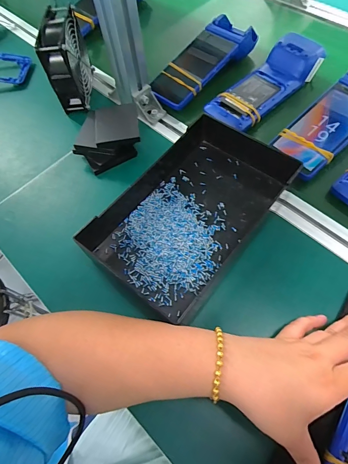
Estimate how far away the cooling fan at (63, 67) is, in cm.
52.2
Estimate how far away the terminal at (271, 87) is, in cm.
51.3
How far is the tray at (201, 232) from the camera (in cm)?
40.7
